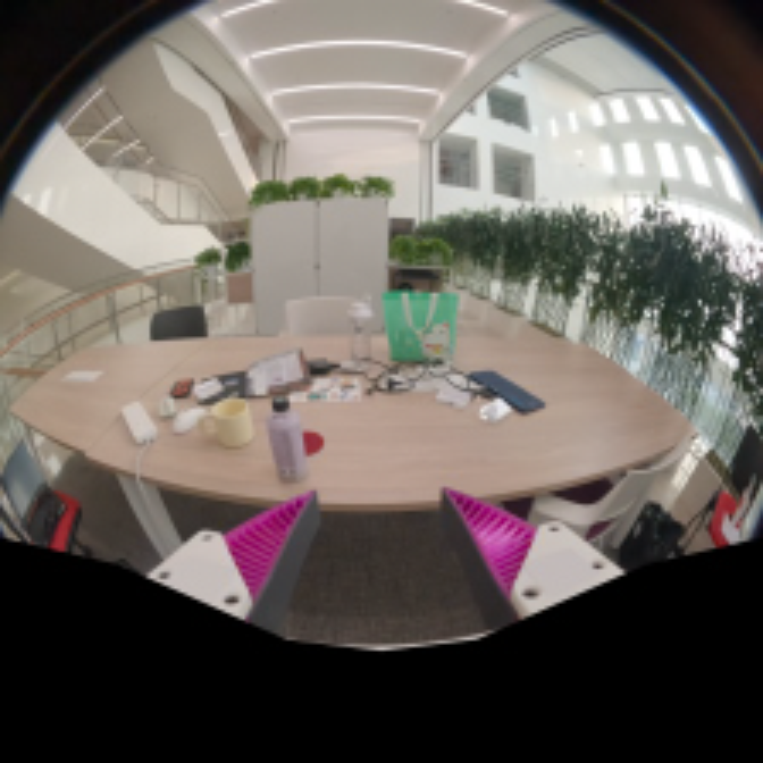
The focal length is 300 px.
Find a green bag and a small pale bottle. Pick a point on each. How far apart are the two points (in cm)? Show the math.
Green bag: pixel (420, 325), depth ~ 105.8 cm
Small pale bottle: pixel (284, 427), depth ~ 48.7 cm
Offset in the image plane ~ 41.2 cm
Depth offset = 105.8 - 48.7 = 57.1 cm
Distance = sqrt(offset in the image plane**2 + depth offset**2) = sqrt(41.2**2 + 57.1**2) = 70.4 cm
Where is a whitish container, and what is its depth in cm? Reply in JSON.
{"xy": [233, 420], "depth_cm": 59.1}
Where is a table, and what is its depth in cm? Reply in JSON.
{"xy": [512, 437], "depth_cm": 69.2}
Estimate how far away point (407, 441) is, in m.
0.678
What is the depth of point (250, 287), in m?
3.217
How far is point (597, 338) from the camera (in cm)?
249.0
